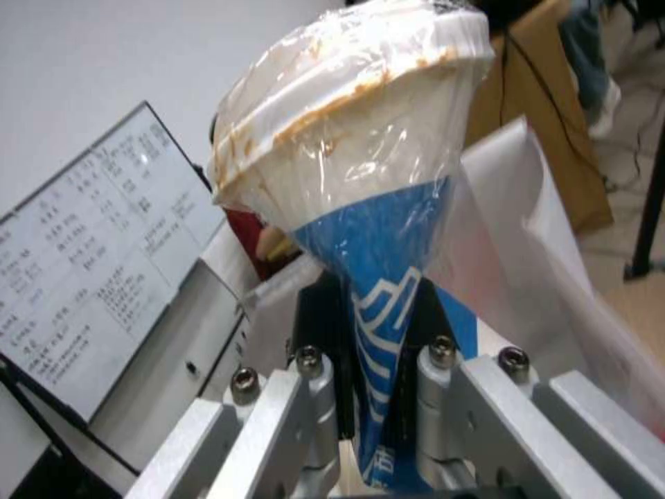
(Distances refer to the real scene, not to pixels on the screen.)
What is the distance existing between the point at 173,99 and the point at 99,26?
497 millimetres

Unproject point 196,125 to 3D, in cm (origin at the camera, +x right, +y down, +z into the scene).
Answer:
(-97.1, -70.0, 239.2)

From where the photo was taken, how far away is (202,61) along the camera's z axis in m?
2.460

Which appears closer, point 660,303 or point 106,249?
point 660,303

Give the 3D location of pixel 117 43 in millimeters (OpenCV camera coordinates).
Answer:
(-1361, -1010, 2100)

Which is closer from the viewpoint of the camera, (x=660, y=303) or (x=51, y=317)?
(x=660, y=303)

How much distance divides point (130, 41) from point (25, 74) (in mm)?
586

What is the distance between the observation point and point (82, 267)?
1874 millimetres

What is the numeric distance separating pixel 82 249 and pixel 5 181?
16.13 inches

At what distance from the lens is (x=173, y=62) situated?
2319 mm

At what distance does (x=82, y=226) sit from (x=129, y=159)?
16.03 inches

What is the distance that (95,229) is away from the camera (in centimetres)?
193.5

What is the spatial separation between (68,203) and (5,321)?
0.534m

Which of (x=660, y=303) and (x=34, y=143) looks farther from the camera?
(x=34, y=143)

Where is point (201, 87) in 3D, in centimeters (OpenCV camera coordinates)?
(-95.5, -91.9, 243.7)

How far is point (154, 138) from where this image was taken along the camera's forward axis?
86.47 inches

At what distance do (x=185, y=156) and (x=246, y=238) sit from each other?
1.054m

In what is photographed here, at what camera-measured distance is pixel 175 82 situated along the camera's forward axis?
7.604 ft

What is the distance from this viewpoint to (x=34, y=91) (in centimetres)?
181.3

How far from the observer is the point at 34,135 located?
1792 mm

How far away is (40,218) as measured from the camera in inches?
69.88
